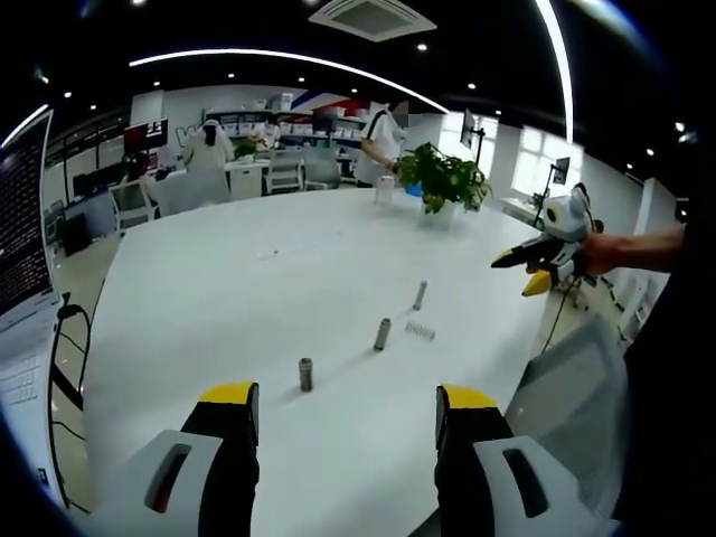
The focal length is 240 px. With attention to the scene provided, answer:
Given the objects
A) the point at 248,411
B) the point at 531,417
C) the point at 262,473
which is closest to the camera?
the point at 248,411

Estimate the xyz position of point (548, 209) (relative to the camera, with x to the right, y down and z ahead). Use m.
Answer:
(0.307, -0.108, 0.262)

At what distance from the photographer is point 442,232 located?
871 mm

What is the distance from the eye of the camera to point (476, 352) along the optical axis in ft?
1.151

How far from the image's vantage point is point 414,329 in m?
0.390

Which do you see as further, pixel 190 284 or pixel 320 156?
pixel 320 156

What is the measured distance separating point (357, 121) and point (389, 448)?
21.303 feet

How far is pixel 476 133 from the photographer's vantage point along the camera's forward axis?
1763 mm

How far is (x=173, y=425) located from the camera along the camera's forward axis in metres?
0.184

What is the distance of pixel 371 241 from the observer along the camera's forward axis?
69.8 cm

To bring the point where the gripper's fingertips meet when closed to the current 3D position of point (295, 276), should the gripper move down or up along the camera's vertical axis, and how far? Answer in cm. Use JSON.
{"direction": "up", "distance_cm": 6.3}

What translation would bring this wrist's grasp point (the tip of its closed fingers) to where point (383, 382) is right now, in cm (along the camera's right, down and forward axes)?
(3.9, 8.1, 18.1)

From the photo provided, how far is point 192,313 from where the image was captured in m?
0.354

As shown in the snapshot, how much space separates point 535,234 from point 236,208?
177.3cm

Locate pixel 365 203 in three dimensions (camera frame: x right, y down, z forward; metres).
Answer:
(0.065, -0.364, 1.098)

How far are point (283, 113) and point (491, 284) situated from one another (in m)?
5.979

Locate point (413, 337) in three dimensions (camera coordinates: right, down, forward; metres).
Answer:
(0.102, 0.097, 0.376)

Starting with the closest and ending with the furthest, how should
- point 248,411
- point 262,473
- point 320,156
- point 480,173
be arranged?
point 248,411, point 262,473, point 480,173, point 320,156

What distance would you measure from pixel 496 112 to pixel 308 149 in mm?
4796

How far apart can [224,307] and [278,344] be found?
137 mm

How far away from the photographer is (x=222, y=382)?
0.258m

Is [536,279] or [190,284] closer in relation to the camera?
[536,279]

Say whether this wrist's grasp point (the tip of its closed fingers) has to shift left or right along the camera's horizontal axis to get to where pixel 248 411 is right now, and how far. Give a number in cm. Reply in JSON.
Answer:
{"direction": "left", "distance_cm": 4.3}

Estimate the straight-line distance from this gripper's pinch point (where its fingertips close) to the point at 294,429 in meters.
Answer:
0.171

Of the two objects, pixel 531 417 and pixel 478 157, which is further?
pixel 478 157

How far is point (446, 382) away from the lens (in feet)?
0.984

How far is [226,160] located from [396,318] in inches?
103.67
